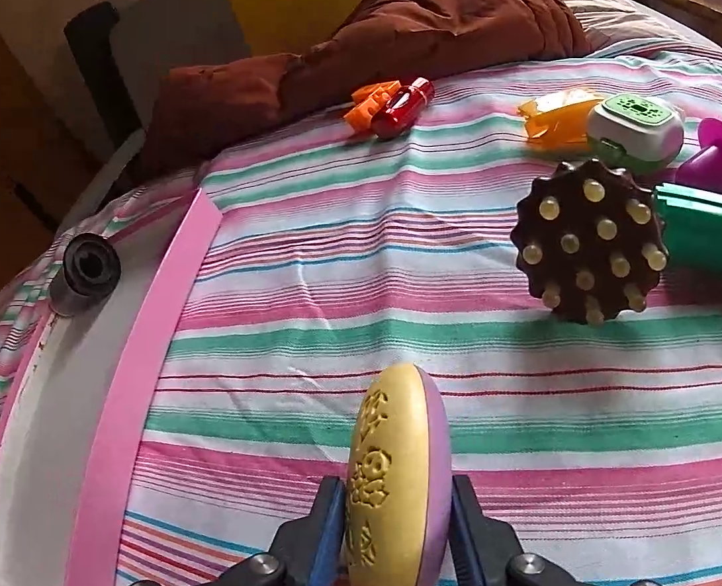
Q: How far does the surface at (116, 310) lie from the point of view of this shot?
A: 27.8 cm.
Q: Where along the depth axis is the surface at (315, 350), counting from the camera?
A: Its depth is about 18.4 cm.
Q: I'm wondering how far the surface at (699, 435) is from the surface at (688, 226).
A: Estimated: 9.0 cm.
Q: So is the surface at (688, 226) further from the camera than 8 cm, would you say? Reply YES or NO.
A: YES.
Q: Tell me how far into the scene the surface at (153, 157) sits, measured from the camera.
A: It's about 42.0 cm away.
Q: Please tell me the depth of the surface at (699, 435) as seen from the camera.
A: Approximately 10.1 cm.
